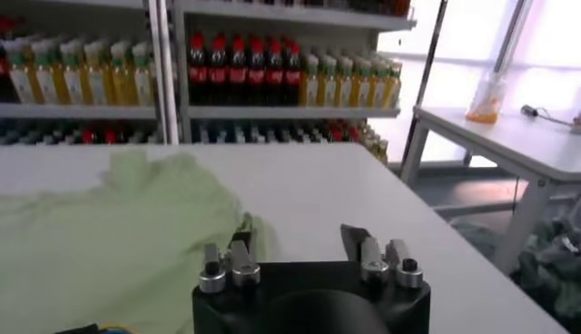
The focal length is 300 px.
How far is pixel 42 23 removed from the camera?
1.172 metres

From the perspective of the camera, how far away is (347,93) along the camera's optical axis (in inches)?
48.61

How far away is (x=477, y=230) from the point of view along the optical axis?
1.289 m

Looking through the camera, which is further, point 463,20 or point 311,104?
point 463,20

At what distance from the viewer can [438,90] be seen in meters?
2.047

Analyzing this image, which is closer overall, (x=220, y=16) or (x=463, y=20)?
(x=220, y=16)

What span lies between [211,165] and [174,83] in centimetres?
59.2

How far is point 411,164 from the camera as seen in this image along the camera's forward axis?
122.7cm

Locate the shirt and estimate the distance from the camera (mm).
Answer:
(109, 227), 380 mm

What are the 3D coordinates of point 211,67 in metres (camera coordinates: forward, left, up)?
(1.088, 0.298, 0.373)

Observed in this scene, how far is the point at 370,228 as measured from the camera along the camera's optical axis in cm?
42.9

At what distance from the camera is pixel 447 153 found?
238.2 cm

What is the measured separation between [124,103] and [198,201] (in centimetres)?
82.5

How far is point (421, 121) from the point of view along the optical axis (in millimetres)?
1135

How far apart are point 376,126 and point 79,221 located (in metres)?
1.785

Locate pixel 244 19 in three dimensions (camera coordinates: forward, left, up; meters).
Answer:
(1.322, 0.218, 0.667)

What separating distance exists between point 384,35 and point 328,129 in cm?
58.8

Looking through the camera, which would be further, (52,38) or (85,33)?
(85,33)
